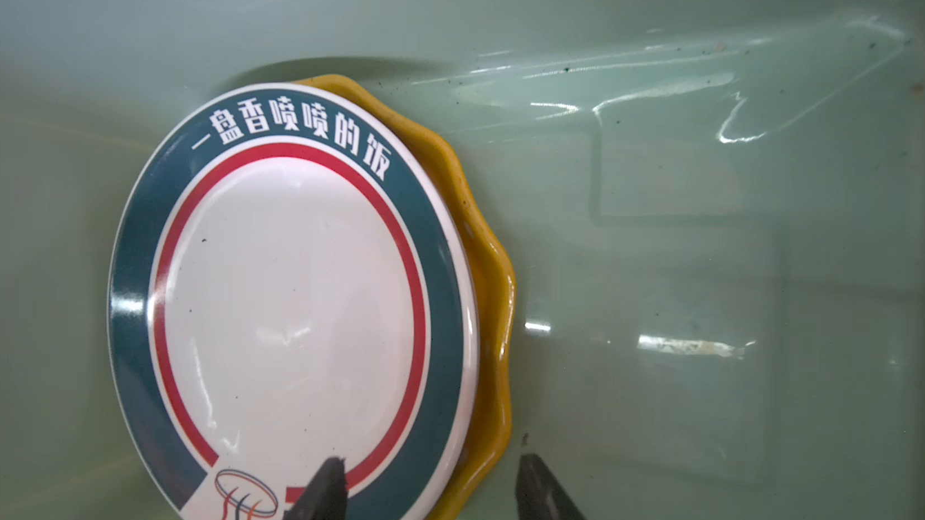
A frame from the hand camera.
**Tell me how far into the scene the white emblem plate at column 288, row 320 sits, measured from the camera. Roughly is fine.**
about 16 cm

**In the image from the wrist camera, what shift lines the gripper up on the yellow scalloped plate at column 494, row 302? Roughly is fine.**
right by 2 cm / up by 2 cm

**So is the white emblem plate at column 288, row 320 left of the fingers, or right of them?**
left

**Along the tool's pointing axis, how far past the tip is the yellow scalloped plate at column 494, row 302? Roughly is fine.**
about 4 cm

